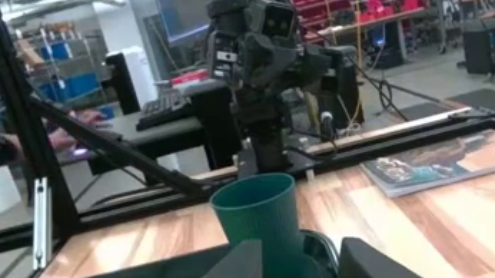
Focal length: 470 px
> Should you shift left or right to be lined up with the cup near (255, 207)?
Left
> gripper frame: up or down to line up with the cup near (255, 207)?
Down
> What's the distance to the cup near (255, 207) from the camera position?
Roughly 0.410m
